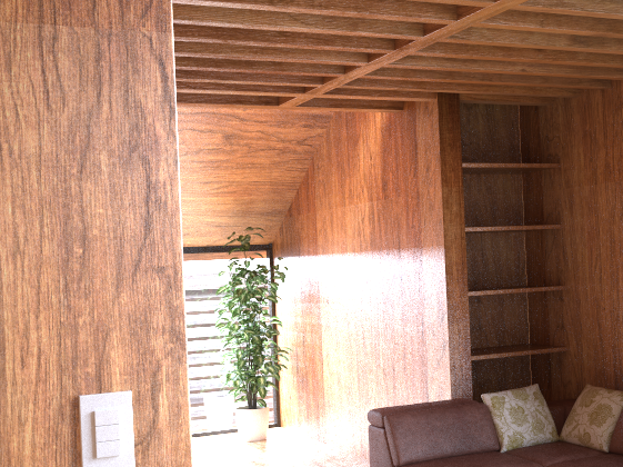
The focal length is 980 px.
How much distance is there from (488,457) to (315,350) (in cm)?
272

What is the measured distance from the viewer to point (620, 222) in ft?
17.9

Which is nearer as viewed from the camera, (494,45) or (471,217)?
(494,45)

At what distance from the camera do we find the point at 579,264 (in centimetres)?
583

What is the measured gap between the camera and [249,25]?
3852 mm

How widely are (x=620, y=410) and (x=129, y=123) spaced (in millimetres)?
4083

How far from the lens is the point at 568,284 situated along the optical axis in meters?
5.93

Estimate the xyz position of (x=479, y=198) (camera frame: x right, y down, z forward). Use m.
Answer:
(1.07, -0.23, 6.25)

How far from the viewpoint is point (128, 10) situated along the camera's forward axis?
5.42 feet

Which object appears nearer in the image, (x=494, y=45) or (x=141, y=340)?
(x=141, y=340)

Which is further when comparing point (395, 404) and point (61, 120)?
point (395, 404)

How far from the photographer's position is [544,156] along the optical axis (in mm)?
6135

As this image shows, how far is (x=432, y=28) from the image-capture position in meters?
4.05

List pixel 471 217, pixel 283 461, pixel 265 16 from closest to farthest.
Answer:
1. pixel 265 16
2. pixel 471 217
3. pixel 283 461

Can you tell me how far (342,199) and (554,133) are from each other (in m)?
1.67

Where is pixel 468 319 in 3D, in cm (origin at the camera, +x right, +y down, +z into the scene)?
(92, 50, 570)

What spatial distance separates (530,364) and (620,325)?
0.98 meters

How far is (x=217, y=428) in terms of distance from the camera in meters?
8.23

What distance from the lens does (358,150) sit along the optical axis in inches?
266

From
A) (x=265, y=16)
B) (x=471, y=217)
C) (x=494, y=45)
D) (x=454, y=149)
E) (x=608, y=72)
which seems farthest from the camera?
(x=471, y=217)

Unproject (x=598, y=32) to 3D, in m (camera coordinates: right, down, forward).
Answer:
(1.22, -0.86, 4.12)

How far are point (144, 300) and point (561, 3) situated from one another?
103 inches

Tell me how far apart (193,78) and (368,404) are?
110 inches
